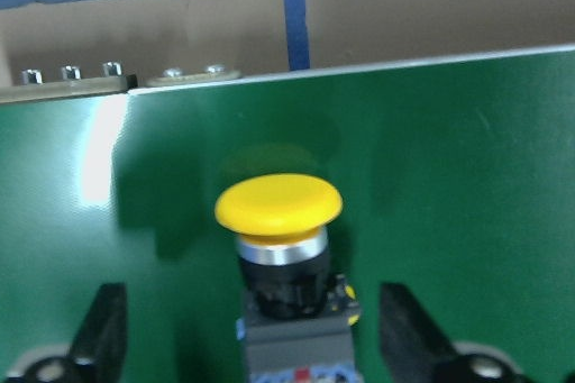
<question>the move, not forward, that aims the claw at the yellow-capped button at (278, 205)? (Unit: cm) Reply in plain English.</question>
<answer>Move 0.7 centimetres to the right and 2.7 centimetres up.</answer>
